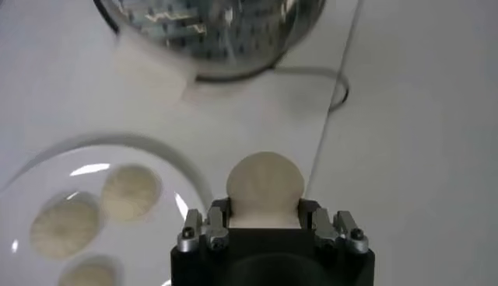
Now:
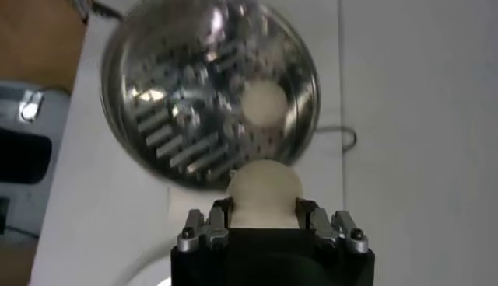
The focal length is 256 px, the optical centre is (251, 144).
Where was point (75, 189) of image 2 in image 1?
[37, 39]
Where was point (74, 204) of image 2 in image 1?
[29, 54]
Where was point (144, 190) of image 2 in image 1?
[111, 76]
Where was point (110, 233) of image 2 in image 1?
[57, 101]
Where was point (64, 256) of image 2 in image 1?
out of view
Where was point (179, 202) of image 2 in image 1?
[142, 105]
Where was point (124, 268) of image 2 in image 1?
[56, 141]
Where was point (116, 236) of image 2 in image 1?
[61, 106]
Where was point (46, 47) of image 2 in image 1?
out of view
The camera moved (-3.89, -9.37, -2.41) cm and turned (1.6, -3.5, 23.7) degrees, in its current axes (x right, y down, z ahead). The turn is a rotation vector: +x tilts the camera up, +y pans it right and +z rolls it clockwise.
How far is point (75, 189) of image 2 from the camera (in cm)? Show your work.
Match in image 1: (37, 39)
Lens distortion: small
Without the rotation = (37, 39) rotated by (-1.6, 3.5, -23.7) degrees = (42, 138)
Disparity in y = 138 - 189 = -51 px
Pixels from centre = 138 - 144 = -6 px
Depth = (focal length * move down - pixels from centre * move ahead) / disparity = (256 * (-9.37) - (-6) * (-2.41)) / (-51) = (-2398.72 - 14.46) / (-51) = -2413.18 / (-51) = 47.3 cm
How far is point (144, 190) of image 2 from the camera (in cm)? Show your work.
Match in image 1: (111, 76)
Lens distortion: small
Without the rotation = (111, 76) rotated by (-1.6, 3.5, -23.7) degrees = (117, 142)
Disparity in y = 142 - 190 = -48 px
Pixels from centre = 142 - 144 = -2 px
Depth = (focal length * move down - pixels from centre * move ahead) / disparity = (256 * (-9.37) - (-2) * (-2.41)) / (-48) = (-2398.72 - 4.82) / (-48) = -2403.54 / (-48) = 50.1 cm
